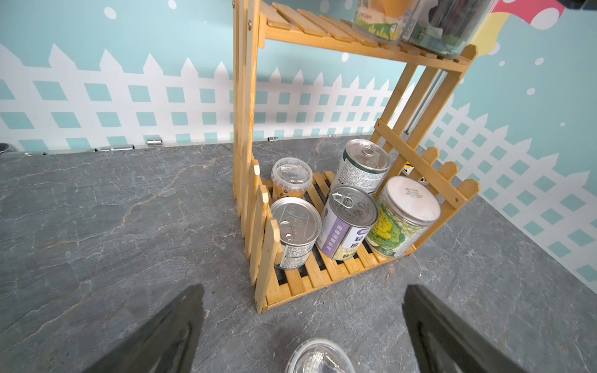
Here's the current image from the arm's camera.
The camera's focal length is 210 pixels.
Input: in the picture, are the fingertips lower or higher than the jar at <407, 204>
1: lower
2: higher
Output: 1
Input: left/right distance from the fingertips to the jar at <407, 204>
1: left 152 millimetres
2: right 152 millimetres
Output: 2
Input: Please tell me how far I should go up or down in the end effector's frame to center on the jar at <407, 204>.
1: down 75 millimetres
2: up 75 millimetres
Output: 1
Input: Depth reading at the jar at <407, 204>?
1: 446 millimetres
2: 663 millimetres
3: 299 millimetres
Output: 3
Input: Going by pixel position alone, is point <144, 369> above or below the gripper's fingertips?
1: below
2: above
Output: 1
